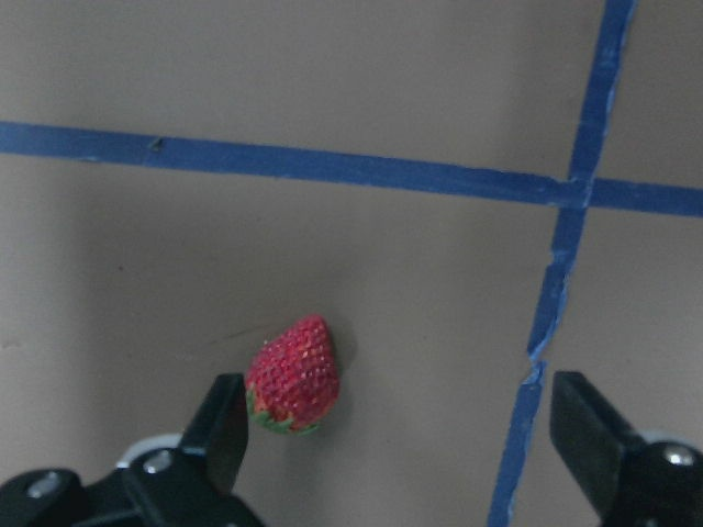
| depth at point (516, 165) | 16.9 centimeters. |
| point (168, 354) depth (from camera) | 18.3 centimeters. |
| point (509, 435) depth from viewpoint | 20.0 centimeters. |
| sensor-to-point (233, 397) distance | 13.2 centimeters. |
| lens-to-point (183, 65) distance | 15.5 centimeters. |
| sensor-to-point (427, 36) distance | 15.6 centimeters. |
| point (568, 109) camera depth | 16.5 centimeters. |
